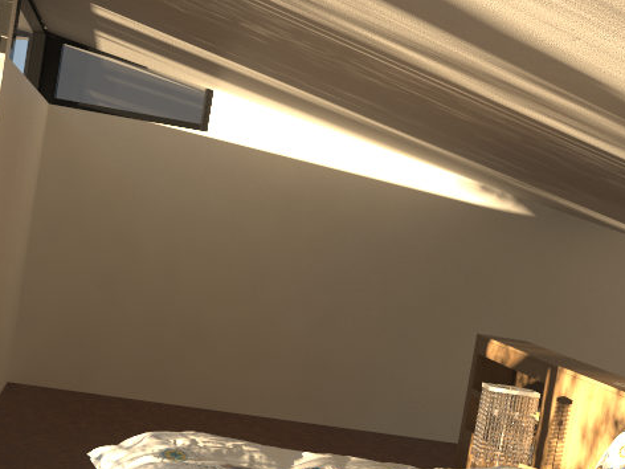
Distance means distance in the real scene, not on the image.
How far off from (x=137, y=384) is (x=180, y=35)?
2.97 metres

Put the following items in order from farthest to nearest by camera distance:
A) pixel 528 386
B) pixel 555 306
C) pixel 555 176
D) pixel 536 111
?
pixel 555 306 → pixel 555 176 → pixel 528 386 → pixel 536 111

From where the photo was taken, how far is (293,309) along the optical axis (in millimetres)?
8559

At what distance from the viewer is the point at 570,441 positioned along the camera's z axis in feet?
17.5

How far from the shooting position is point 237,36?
231 inches

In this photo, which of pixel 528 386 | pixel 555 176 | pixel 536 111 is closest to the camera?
pixel 536 111

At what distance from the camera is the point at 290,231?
8.54m

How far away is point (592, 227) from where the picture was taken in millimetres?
8890

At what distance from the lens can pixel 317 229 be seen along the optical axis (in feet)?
28.1

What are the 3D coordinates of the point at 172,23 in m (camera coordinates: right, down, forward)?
(-0.72, -1.09, 6.12)

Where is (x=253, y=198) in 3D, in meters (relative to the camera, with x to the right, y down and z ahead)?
(-0.42, -0.26, 8.49)

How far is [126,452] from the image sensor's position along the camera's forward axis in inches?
166

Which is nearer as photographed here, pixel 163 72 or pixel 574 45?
pixel 574 45

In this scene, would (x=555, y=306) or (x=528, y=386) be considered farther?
(x=555, y=306)

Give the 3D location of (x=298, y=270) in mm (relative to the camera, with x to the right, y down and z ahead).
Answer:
(-102, 268, 8550)

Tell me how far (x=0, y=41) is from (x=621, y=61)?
9.22ft

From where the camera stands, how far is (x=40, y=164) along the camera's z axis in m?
8.25

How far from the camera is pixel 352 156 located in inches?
338

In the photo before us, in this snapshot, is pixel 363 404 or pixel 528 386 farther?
pixel 363 404

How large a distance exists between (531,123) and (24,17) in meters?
3.00

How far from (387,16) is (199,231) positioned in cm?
429

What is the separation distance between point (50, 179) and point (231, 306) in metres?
1.56

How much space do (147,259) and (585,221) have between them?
3304mm
